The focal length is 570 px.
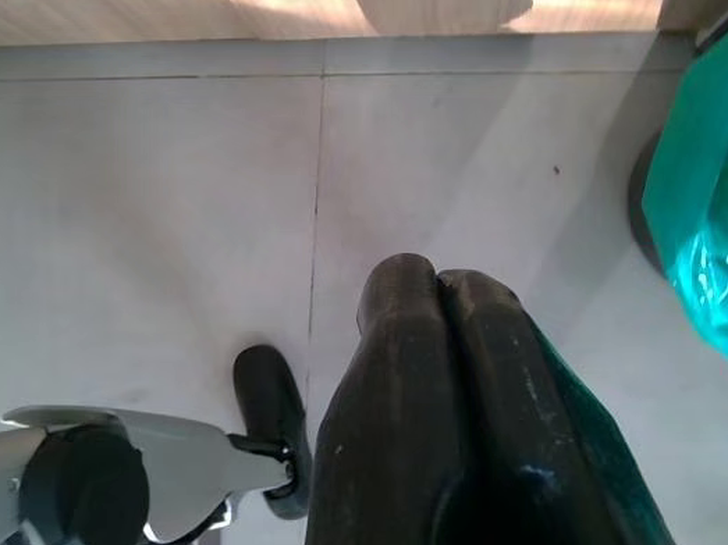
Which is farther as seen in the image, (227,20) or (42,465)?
(227,20)

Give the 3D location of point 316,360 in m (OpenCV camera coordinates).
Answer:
(-0.055, 0.100, 0.651)

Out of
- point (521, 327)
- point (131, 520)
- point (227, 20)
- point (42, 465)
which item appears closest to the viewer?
point (521, 327)

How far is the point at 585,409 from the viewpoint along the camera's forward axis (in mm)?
65

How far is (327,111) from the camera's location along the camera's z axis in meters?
0.646

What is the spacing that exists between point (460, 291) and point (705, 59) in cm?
40.9

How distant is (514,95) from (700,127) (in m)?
0.272

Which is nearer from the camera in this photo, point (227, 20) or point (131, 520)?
point (131, 520)

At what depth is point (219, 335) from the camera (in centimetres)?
66.9

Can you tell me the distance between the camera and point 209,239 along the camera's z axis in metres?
0.671

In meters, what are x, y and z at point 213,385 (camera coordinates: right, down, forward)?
(-0.179, 0.133, 0.670)

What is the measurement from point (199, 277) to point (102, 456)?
1.183ft

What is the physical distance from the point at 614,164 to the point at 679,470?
33.3cm

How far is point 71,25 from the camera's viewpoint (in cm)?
62.4

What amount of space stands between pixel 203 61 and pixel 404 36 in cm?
24.3

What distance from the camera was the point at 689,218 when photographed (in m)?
0.381

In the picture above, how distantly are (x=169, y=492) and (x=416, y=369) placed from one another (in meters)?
0.391

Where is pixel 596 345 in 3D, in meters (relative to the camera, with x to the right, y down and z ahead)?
(0.250, 0.078, 0.605)

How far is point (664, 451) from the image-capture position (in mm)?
599

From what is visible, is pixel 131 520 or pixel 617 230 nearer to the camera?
pixel 131 520

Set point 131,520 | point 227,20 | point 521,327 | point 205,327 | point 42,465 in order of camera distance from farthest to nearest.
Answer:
1. point 205,327
2. point 227,20
3. point 131,520
4. point 42,465
5. point 521,327

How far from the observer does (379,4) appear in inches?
21.24

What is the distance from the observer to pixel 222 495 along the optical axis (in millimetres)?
461
